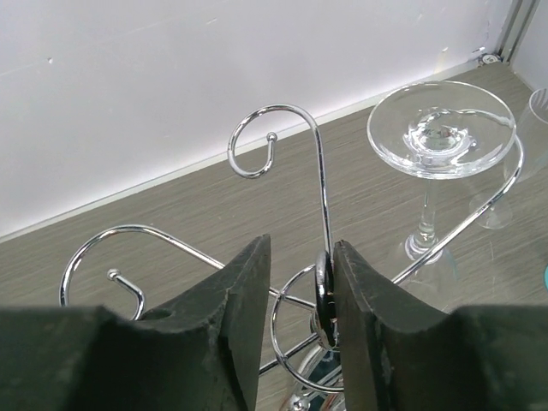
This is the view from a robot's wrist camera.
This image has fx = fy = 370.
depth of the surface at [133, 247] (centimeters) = 59
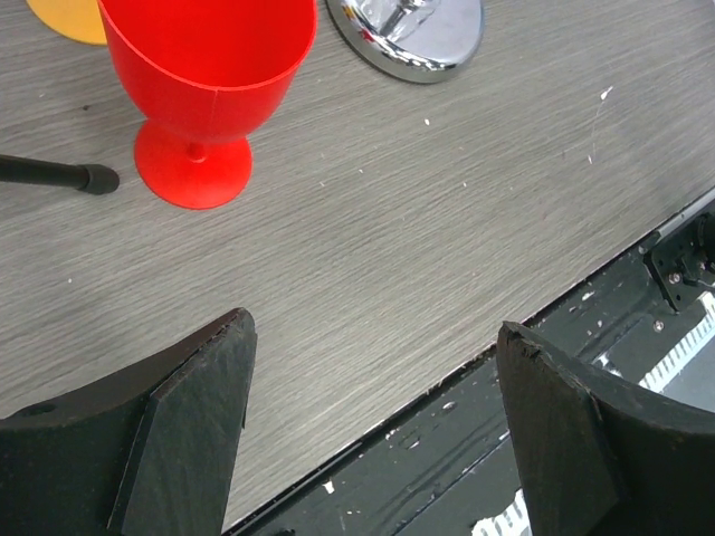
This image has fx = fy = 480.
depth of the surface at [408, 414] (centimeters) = 36
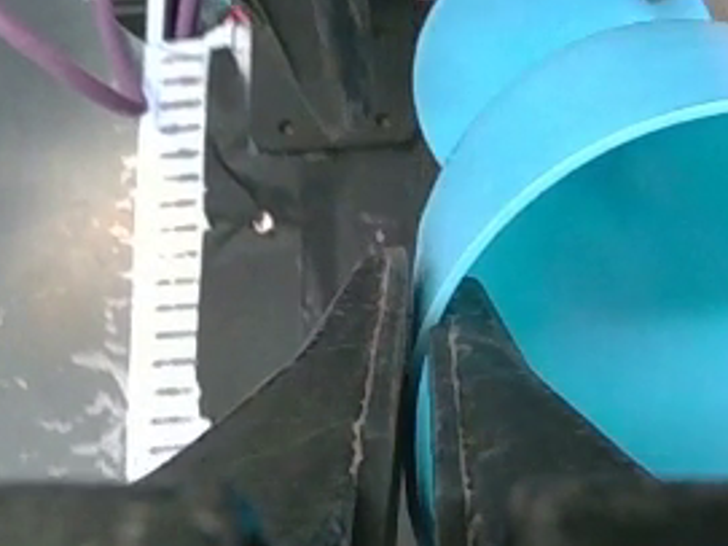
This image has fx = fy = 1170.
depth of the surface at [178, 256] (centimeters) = 48
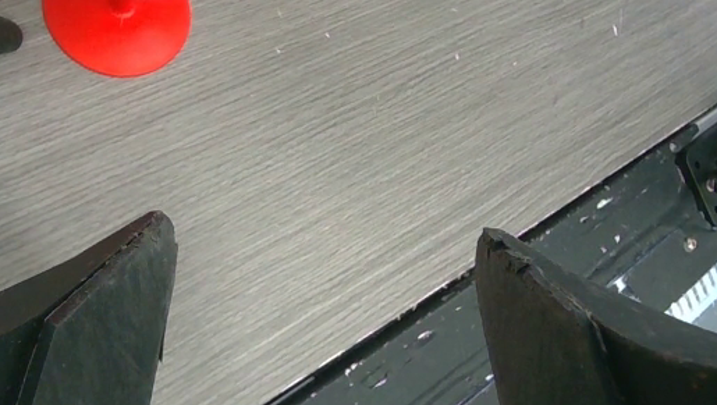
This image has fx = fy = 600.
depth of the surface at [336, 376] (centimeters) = 35
